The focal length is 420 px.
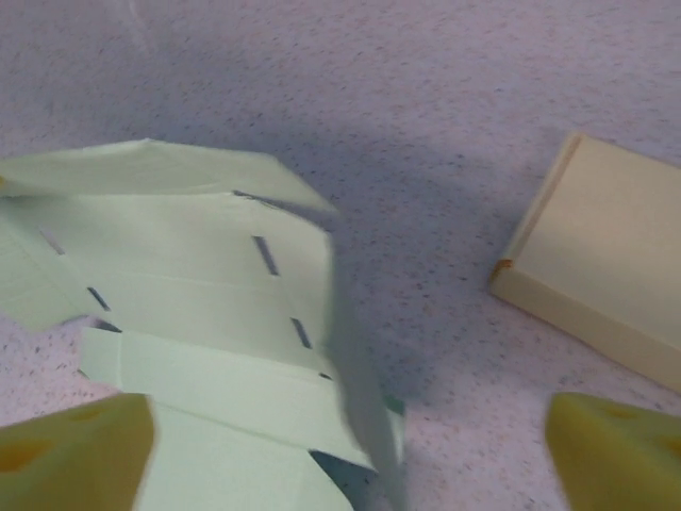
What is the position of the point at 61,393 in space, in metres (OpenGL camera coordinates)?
(-0.191, -0.091, -0.281)

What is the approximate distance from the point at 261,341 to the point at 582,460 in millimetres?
149

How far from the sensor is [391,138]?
32.2 cm

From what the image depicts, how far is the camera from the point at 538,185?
0.939 ft

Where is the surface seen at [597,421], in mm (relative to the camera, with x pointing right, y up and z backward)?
(47, -30, -76)

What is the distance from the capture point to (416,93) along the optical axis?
33.6cm

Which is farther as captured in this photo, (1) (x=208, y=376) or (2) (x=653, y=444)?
(1) (x=208, y=376)

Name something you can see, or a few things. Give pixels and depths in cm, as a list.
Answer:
- speckled table (426, 86): 33.7 cm

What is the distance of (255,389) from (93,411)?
0.15m

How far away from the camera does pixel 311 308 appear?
0.546 ft

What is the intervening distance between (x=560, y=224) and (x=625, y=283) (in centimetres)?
4.4

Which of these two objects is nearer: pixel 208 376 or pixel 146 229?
pixel 146 229

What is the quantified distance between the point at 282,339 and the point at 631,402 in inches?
7.62

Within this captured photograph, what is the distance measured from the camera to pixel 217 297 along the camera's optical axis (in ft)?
0.62

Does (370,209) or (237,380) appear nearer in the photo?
(237,380)

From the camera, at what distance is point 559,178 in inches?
9.45

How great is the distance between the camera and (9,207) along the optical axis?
19.4cm

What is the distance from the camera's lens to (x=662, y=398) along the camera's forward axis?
224 millimetres
